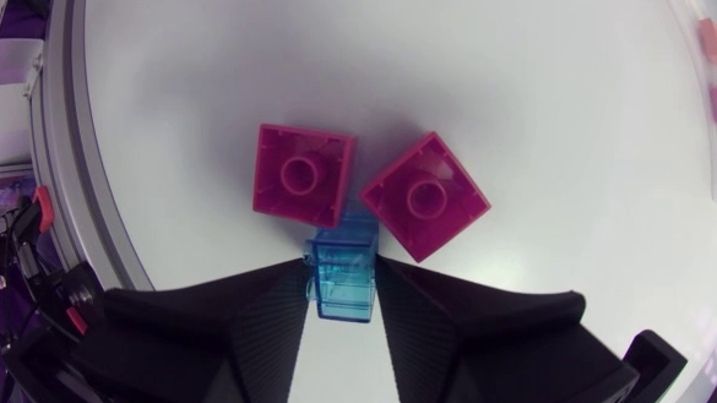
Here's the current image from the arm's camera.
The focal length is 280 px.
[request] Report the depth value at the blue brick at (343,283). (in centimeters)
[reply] 9.0 cm
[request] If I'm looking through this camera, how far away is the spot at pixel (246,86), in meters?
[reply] 0.107 m
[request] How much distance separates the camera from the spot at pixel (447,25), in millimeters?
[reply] 90 mm
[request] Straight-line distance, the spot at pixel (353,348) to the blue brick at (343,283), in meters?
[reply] 0.068 m
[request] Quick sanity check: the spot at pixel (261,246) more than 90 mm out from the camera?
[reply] yes
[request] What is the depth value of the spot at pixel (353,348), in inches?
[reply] 5.3 in
